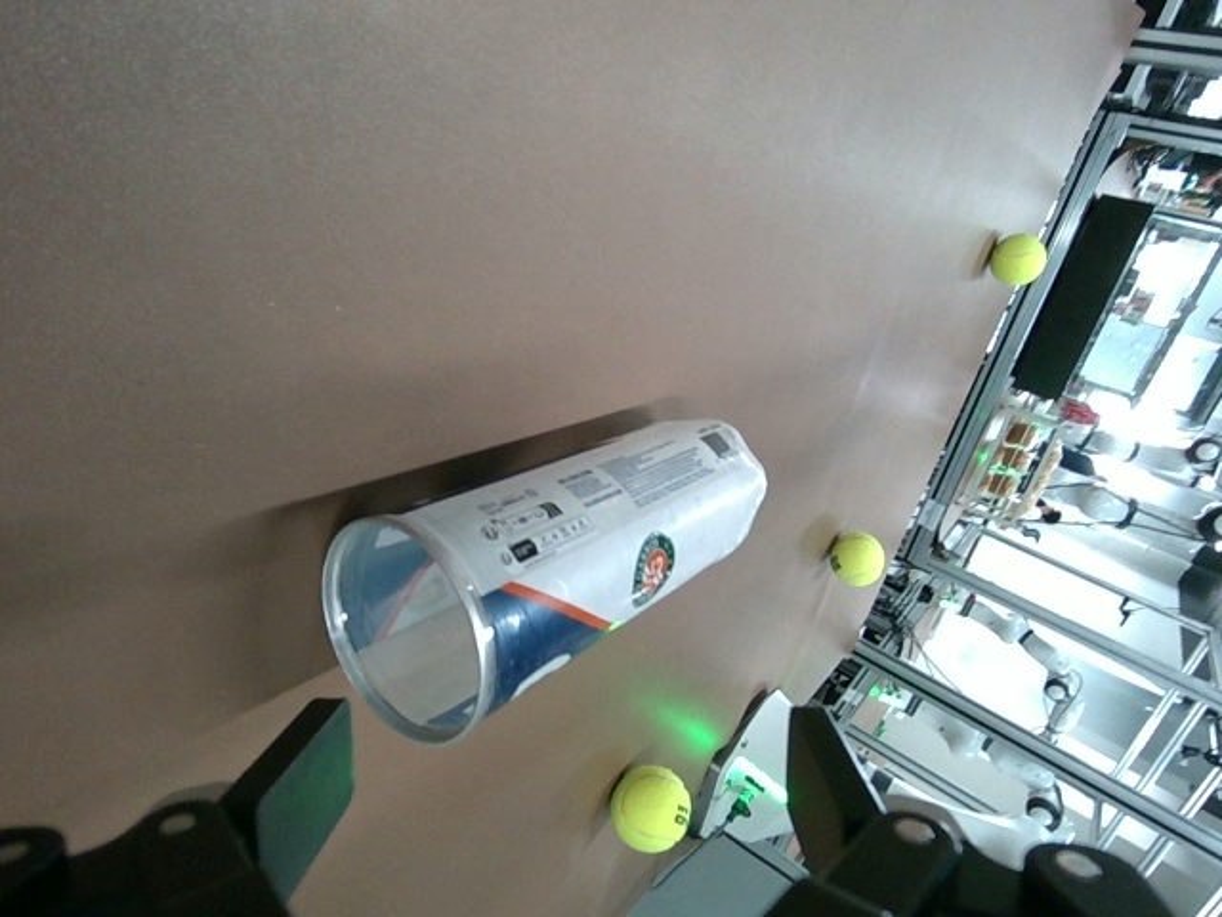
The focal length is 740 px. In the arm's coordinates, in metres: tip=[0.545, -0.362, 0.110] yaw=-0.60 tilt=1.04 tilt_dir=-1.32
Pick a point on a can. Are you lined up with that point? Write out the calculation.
Can: pixel (464, 597)
Spot straight below the gripper: (271, 523)
Offset right in the picture ~ 0.025 m
Offset up in the picture ~ -0.018 m
Picture right, in the arm's axes = (cos(yaw), sin(yaw)) = (cos(-0.60), sin(-0.60)) = (0.825, -0.565)
Picture up, in the arm's axes = (-sin(yaw), cos(yaw)) = (0.565, 0.825)
Move = offset right * picture right + offset up * picture up = 0.025 * (0.825, -0.565) + (-0.018) * (0.565, 0.825) = (0.010, -0.029) m
Goal = tip + move = (0.545, -0.362) + (0.010, -0.029) = (0.555, -0.391) m
Distance to move = sqrt(0.010**2 + (-0.029)**2) = 0.031 m
Lined up (within 0.02 m)? 0.031 >= 0.02, so no
